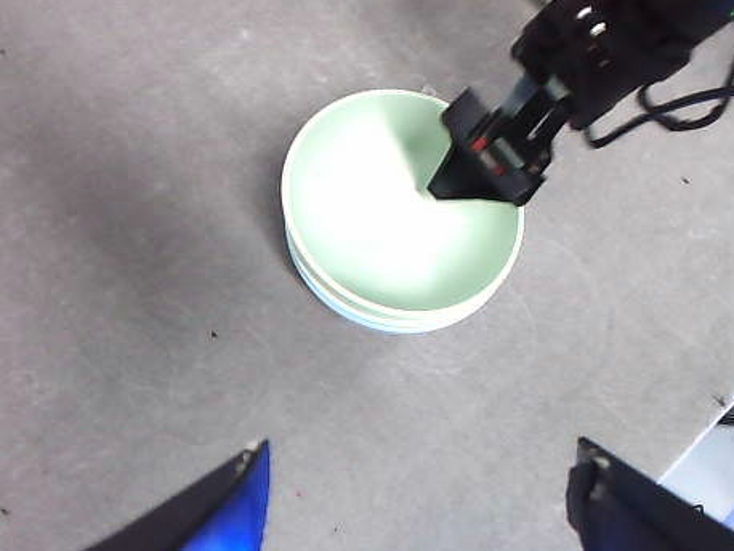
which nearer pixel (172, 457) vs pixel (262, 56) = pixel (172, 457)
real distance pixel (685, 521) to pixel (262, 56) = 49 cm
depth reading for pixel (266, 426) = 44 cm
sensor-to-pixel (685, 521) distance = 9 cm
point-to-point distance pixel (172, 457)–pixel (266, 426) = 6 cm
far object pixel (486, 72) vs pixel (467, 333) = pixel (486, 72)
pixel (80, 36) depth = 52 cm
